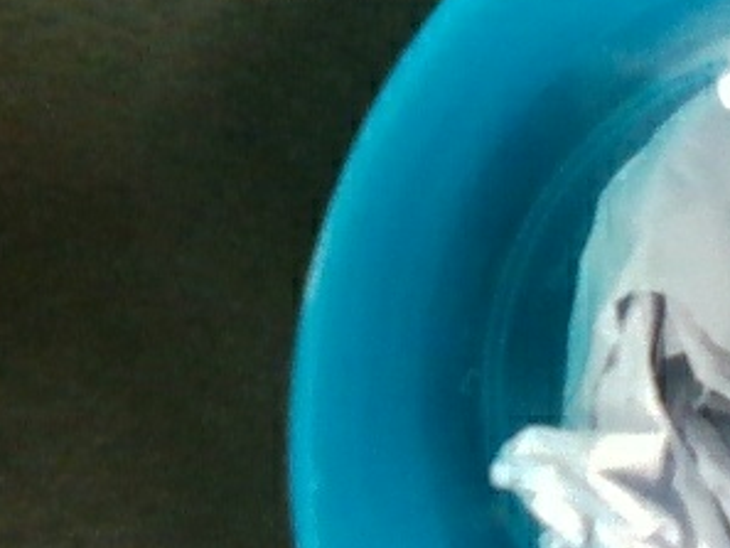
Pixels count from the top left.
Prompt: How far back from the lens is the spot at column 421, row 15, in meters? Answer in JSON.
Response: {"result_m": 0.173}

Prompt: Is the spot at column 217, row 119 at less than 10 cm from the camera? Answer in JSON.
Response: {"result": false}

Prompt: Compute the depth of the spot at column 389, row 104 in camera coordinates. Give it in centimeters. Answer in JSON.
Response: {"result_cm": 12.6}

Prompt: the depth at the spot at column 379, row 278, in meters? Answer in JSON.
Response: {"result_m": 0.141}

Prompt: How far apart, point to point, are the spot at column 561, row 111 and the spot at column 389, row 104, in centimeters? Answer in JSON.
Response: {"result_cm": 4.6}

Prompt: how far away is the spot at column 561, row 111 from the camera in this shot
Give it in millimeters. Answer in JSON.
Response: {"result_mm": 167}

